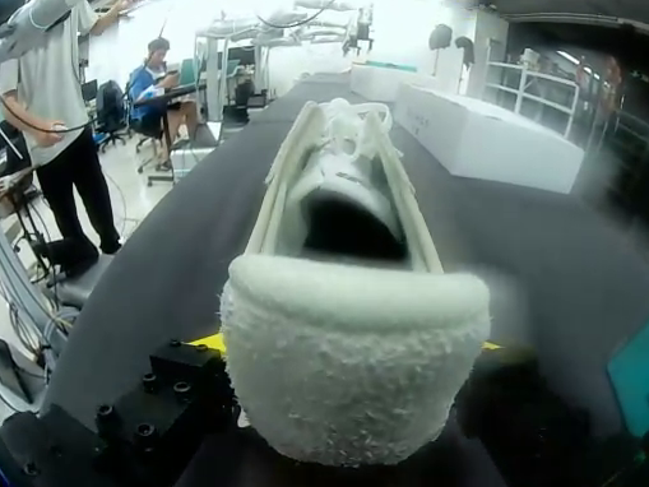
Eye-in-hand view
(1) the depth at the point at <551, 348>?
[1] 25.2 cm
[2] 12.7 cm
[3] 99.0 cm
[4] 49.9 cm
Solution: [2]
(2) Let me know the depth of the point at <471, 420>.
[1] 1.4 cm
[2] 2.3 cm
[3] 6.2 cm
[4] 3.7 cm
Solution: [3]
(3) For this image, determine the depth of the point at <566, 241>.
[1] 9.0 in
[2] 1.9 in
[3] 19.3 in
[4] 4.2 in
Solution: [1]
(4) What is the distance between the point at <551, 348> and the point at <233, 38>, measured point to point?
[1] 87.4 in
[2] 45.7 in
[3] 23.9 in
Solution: [1]
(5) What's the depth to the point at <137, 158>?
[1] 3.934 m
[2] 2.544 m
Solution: [2]
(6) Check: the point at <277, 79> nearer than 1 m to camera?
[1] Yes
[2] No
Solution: [2]
